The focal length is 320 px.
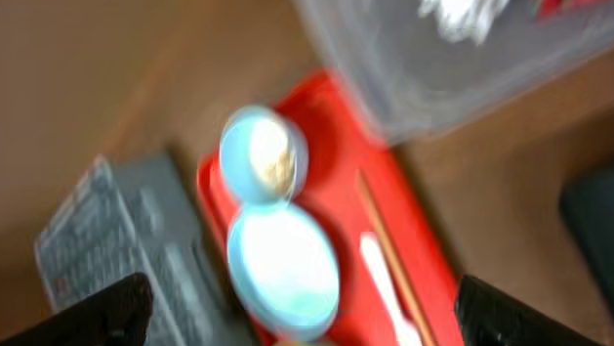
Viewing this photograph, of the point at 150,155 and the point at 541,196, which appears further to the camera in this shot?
the point at 150,155

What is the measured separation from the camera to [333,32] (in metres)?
0.26

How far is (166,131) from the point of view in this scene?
541 millimetres

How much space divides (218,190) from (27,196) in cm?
56.3

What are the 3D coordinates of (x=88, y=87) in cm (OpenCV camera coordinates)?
(-35.4, -13.8, 50.4)

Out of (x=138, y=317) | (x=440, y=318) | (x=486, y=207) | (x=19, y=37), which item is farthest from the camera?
(x=19, y=37)

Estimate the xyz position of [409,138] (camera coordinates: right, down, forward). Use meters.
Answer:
(0.104, -0.035, 0.322)

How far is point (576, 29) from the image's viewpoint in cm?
24.0

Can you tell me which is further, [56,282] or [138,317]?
[56,282]

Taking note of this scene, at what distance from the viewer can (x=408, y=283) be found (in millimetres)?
343

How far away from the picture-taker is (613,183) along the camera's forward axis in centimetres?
24.5

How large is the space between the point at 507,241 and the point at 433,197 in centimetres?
7.4

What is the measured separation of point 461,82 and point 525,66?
4.8cm

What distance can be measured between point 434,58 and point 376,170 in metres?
0.12

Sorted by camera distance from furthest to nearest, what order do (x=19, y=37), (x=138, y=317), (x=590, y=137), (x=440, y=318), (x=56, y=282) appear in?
1. (x=56, y=282)
2. (x=19, y=37)
3. (x=440, y=318)
4. (x=590, y=137)
5. (x=138, y=317)

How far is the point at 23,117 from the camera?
0.49 metres

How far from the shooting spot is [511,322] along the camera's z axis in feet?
0.23

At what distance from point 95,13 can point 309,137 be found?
12.36 inches

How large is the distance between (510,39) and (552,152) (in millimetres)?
100

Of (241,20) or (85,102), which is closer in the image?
(241,20)

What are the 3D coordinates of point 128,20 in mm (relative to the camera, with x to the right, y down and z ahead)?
(-244, -209, 426)

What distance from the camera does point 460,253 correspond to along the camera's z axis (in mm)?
315

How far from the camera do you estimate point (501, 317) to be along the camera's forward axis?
74 mm
